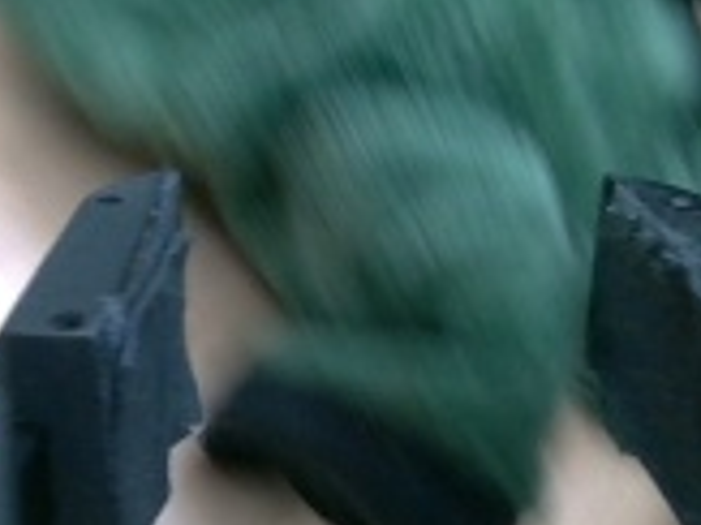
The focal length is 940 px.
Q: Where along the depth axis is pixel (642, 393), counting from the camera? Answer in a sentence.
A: Pixel (642, 393) appears at a camera distance of 97 millimetres.
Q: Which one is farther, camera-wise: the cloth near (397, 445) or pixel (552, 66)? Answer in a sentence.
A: Comparing pixel (552, 66) and the cloth near (397, 445), the more distant object is pixel (552, 66).
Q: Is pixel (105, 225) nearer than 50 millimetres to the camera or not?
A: No
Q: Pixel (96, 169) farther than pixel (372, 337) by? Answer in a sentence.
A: Compared with pixel (372, 337), pixel (96, 169) is farther from the lens by 27 millimetres.
